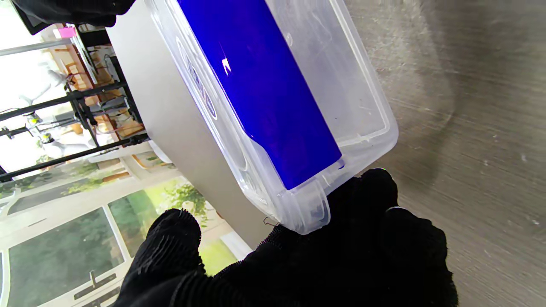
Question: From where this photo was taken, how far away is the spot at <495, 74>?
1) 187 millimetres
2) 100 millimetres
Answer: 2) 100 millimetres

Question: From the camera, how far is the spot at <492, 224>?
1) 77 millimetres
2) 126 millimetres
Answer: 2) 126 millimetres

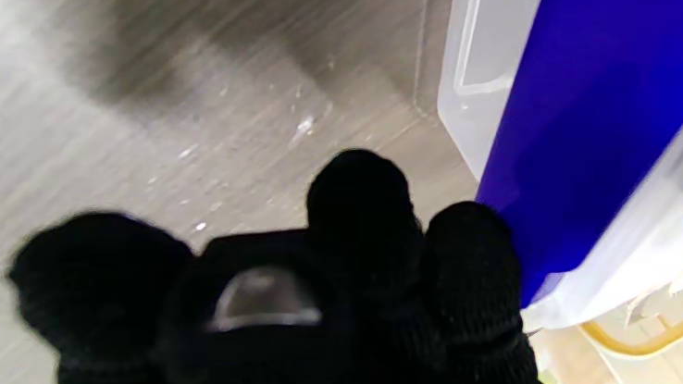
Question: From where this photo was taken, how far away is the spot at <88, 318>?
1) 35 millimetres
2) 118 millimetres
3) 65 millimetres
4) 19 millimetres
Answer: 3) 65 millimetres

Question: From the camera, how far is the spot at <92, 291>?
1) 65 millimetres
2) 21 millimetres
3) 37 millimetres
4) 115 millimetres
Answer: 1) 65 millimetres

